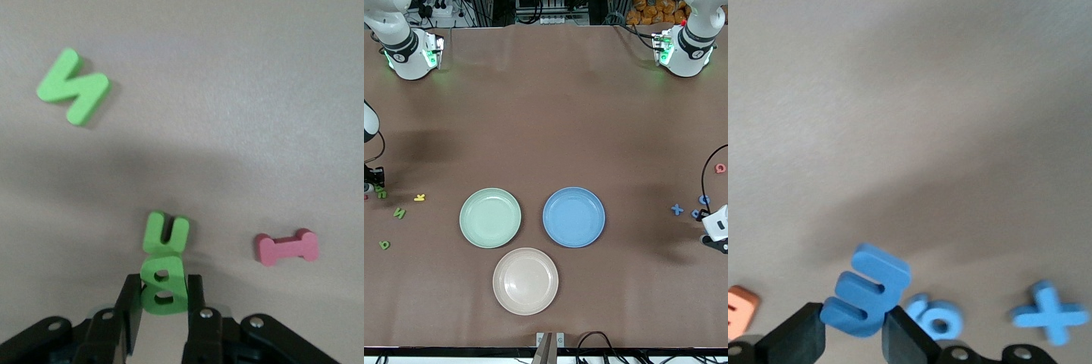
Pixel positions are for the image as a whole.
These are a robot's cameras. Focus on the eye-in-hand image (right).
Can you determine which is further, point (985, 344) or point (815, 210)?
point (985, 344)

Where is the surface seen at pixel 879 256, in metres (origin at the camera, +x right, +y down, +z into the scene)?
(-0.011, 0.028, 0.136)

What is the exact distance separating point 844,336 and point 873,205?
0.088 meters

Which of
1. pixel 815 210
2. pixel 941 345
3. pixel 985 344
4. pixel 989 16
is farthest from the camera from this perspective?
pixel 985 344

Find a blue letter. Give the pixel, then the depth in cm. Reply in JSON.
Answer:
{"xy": [866, 291], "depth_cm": 13.7}

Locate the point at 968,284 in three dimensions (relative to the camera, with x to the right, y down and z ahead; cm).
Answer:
(3.3, 5.9, 21.1)

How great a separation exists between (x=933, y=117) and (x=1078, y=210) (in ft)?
0.297

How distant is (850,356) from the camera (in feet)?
0.737

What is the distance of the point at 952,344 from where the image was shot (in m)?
0.124

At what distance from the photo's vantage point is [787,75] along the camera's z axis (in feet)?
0.597

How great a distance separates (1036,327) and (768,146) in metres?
0.184

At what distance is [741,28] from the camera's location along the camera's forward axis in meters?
0.176

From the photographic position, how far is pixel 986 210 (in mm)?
199

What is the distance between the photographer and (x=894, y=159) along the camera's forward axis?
0.193 metres

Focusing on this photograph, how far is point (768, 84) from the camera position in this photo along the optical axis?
0.183 meters

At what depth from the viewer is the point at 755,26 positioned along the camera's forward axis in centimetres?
17.6

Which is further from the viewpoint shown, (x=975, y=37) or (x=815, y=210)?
(x=815, y=210)

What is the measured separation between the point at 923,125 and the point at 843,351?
0.486 feet
